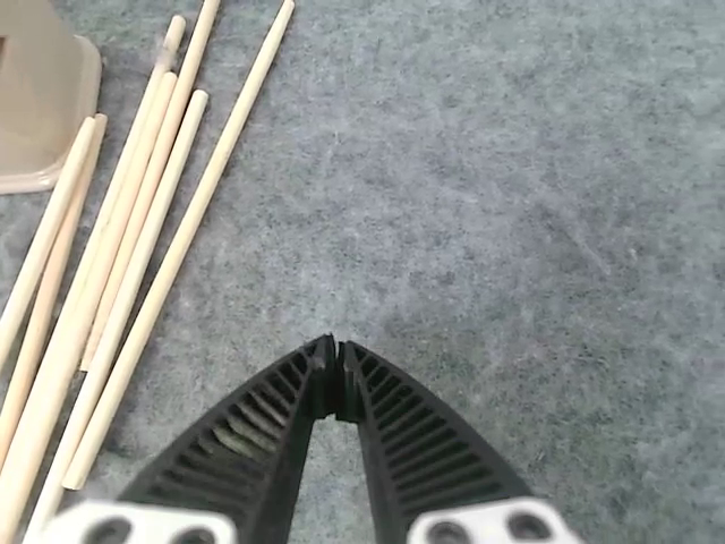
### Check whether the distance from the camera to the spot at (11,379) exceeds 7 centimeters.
yes

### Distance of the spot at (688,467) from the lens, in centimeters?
14.7 centimeters

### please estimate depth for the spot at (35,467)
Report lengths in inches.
6.1 inches

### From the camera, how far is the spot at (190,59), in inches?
8.0 inches

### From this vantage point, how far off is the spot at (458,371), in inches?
6.4 inches

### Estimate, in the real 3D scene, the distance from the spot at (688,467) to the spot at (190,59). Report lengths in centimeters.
22.3 centimeters

